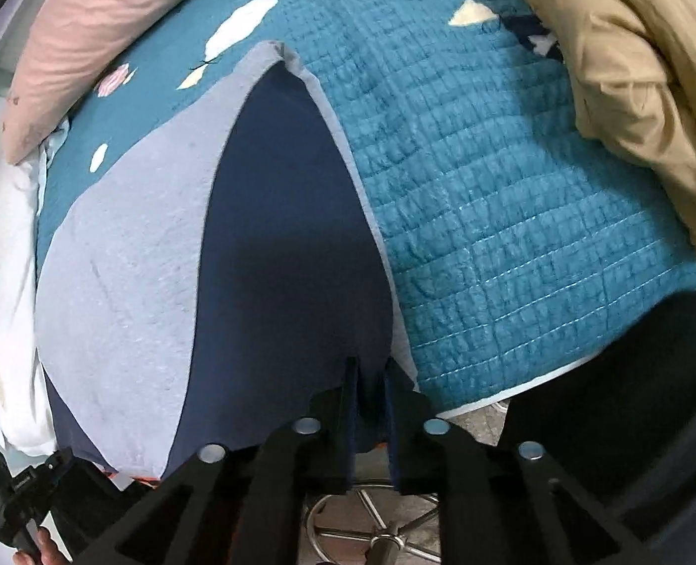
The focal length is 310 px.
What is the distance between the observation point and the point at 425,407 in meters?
0.089

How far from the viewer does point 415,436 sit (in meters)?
0.075

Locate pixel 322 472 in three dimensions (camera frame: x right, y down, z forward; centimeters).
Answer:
(-0.7, 4.7, 6.5)

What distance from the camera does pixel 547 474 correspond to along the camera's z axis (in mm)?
51

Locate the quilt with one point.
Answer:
[489,167]

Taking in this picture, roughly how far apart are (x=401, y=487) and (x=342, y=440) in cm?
2.1

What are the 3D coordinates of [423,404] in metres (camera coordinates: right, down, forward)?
(0.024, 0.039, 0.090)

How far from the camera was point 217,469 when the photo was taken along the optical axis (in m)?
0.061

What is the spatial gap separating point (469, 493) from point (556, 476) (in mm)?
24

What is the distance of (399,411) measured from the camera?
0.284 feet

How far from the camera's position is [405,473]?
63mm

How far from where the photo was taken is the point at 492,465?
0.063 meters

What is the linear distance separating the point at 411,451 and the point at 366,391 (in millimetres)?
48

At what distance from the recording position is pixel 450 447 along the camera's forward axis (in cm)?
6.6

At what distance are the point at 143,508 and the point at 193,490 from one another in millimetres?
15
